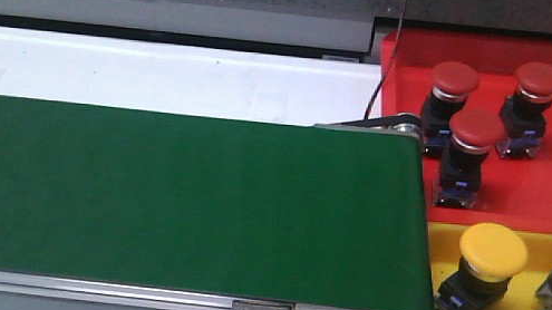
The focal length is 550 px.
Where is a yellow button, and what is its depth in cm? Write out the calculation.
Pixel: (493, 249)
Edge pixels: (470, 227), (515, 272)
Size in pixels = sqrt((515 - 470)^2 + (272 - 227)^2) = 64 px
True size: about 3.5 cm
Depth = focal length * true size / size in pixels = 550 * 3.5 / 64 = 30.1 cm
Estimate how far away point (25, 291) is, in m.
0.314
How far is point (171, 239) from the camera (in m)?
0.324
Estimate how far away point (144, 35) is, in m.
0.592
